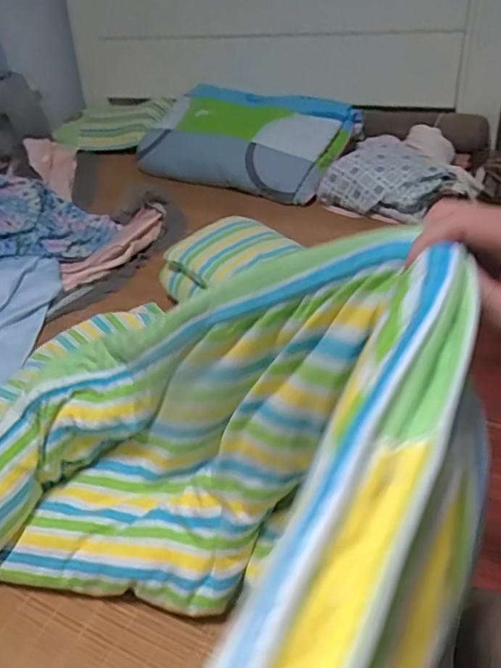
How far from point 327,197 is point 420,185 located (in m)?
0.22

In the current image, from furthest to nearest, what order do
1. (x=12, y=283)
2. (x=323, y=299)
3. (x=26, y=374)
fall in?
1. (x=12, y=283)
2. (x=26, y=374)
3. (x=323, y=299)

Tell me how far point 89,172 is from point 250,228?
730 millimetres

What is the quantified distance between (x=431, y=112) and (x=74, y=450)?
123.7cm

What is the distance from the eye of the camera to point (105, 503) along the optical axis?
0.72 m

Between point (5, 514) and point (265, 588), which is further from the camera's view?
point (5, 514)

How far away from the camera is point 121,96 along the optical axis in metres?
1.95

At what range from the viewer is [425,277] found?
0.963 feet

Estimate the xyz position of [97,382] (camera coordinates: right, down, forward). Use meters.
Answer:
(-0.197, 0.062, 0.709)

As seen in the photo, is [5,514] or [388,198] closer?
[5,514]

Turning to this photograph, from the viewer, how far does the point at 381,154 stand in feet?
4.35

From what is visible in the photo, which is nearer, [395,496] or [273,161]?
[395,496]

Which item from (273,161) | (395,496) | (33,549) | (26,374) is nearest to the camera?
(395,496)

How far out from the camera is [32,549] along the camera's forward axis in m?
0.69

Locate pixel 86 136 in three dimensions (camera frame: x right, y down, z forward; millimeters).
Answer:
(-534, -641, 1776)

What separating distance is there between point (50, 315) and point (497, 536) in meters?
1.05

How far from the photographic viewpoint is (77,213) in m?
1.49

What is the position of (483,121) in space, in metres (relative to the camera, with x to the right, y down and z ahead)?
(0.586, -0.536, 1.369)

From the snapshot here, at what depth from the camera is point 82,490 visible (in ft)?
2.46

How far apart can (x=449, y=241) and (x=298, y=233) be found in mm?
1136

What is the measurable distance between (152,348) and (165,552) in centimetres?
24.4

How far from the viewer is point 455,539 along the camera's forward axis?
0.25m

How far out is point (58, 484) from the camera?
76.8cm
